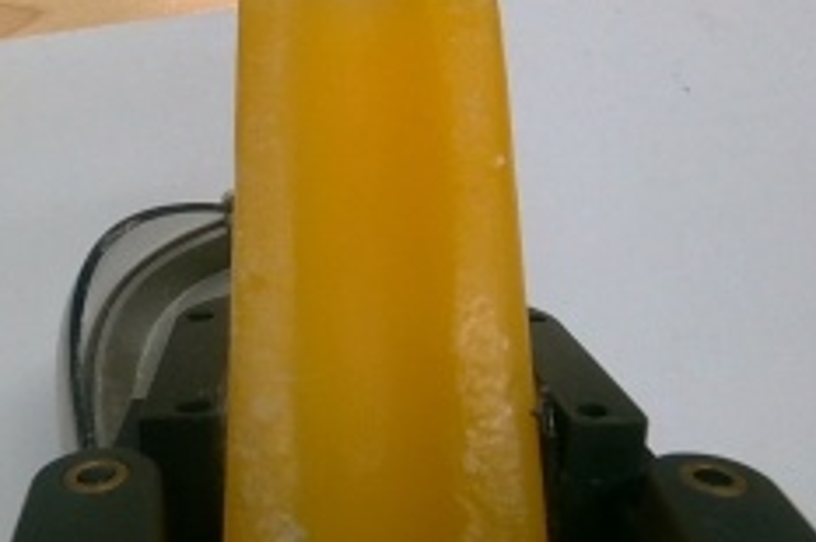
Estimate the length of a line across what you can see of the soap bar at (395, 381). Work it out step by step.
True size ≈ 3.2 cm
Edge pixels: (229, 381), (530, 381)
Size in pixels = 530 - 229 = 301 px
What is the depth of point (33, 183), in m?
0.19
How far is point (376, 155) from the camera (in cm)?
8.8
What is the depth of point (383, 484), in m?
0.08
